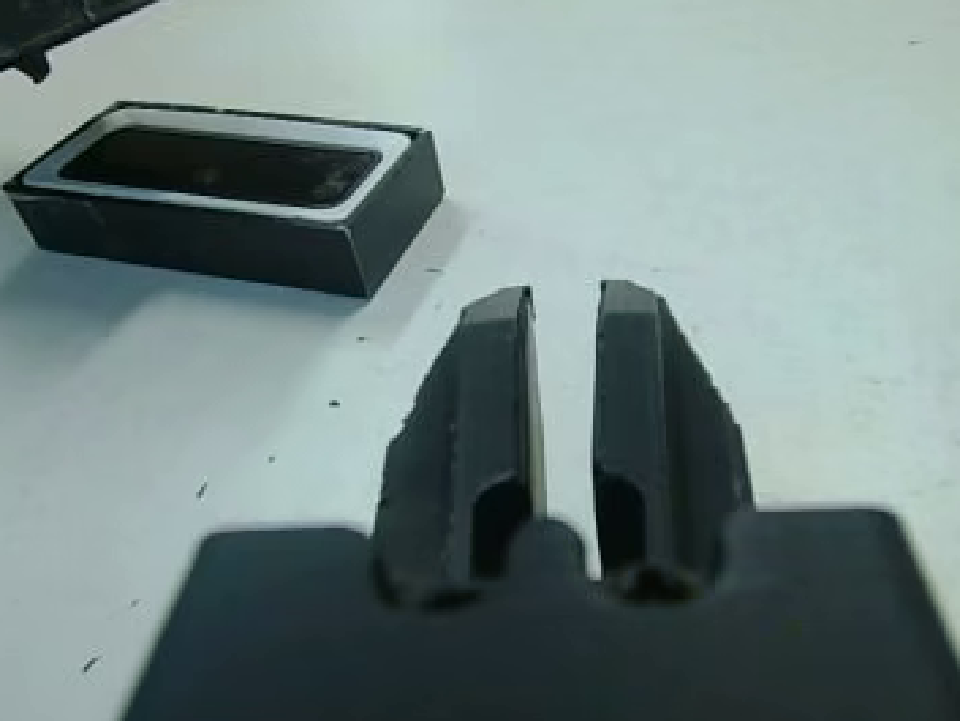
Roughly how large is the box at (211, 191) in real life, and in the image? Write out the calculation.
Actual span ≈ 10.9 cm
Edges: (24, 171), (427, 216)
Span in the image = √((427 − 24)² + (216 − 171)²) = 406 px
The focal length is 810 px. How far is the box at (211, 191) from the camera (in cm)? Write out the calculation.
Depth = focal length × actual span ÷ span in the image = 810 × 10.9 ÷ 406 = 21.7 cm
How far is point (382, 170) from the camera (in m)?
0.204
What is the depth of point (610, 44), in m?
0.294
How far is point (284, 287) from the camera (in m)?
0.206
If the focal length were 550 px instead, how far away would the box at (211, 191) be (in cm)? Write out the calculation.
Depth = focal length × actual span ÷ span in the image = 550 × 10.9 ÷ 406 = 14.8 cm
